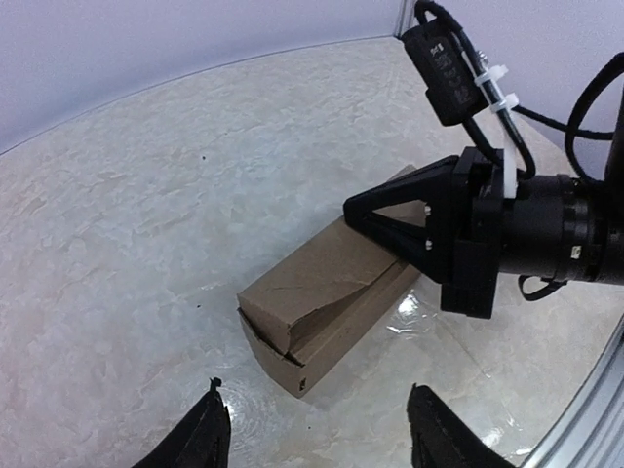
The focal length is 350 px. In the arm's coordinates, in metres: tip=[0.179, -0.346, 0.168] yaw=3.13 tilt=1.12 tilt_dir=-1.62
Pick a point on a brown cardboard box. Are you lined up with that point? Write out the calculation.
Brown cardboard box: at (310, 307)
Where the gripper would land if lowered straight down: (302, 441)
Gap right in the image ~ 0.001 m
Gap up in the image ~ 0.065 m
Image right, in the arm's axes = (cos(yaw), sin(yaw)) = (cos(3.13), sin(3.13)) = (-1.000, 0.012)
Image up, in the arm's axes = (-sin(yaw), cos(yaw)) = (-0.012, -1.000)
Move = gap right * image right + gap up * image up = 0.001 * (-1.000, 0.012) + 0.065 * (-0.012, -1.000) = (-0.002, -0.065) m
New position = tip + move = (0.179, -0.346) + (-0.002, -0.065) = (0.177, -0.411) m
Distance to move = sqrt((-0.002)**2 + (-0.065)**2) = 0.065 m
Lined up (within 0.02 m)? 0.065 >= 0.02, so no
